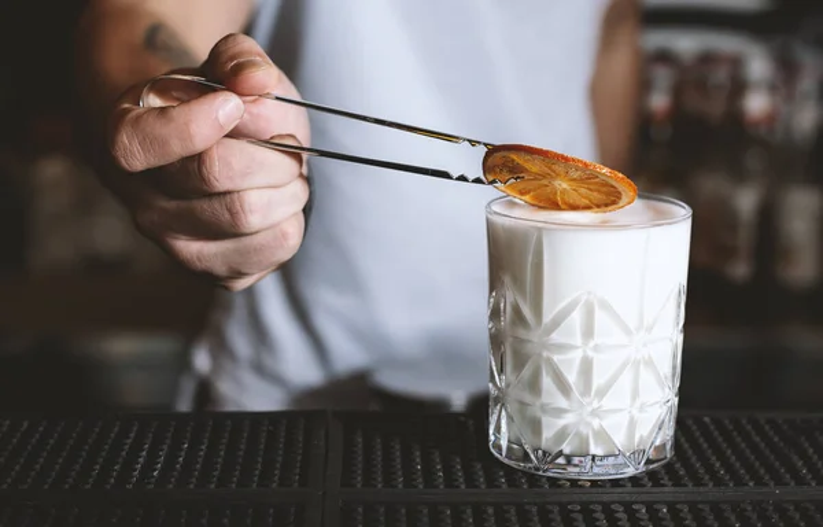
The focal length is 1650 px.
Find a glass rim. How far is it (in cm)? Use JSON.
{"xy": [582, 225], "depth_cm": 63.1}
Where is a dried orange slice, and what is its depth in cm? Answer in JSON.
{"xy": [557, 180], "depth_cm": 64.4}
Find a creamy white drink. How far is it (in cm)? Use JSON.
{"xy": [586, 335], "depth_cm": 64.3}
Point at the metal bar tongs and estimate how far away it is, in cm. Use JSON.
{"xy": [346, 115], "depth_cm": 63.9}
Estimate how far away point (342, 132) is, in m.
0.918
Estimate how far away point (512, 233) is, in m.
0.645
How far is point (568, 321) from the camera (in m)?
0.643
